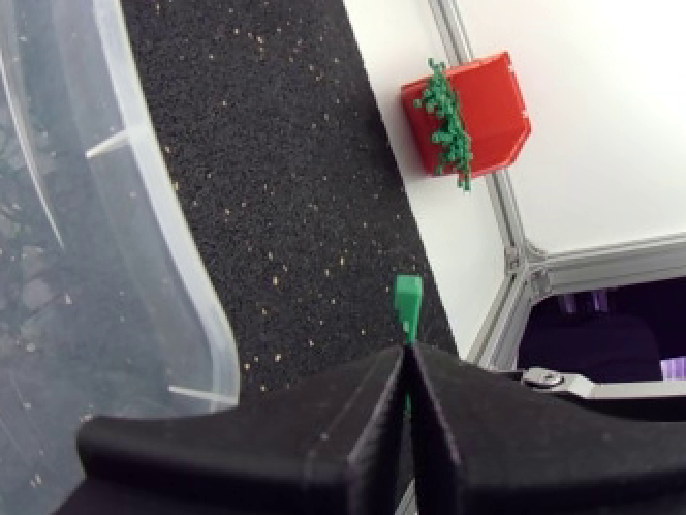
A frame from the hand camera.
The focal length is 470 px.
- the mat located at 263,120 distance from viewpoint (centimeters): 37.5
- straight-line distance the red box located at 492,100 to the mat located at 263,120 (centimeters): 47.1
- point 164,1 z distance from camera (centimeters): 29.4
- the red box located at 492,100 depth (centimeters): 70.2
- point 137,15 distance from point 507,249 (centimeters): 79.3
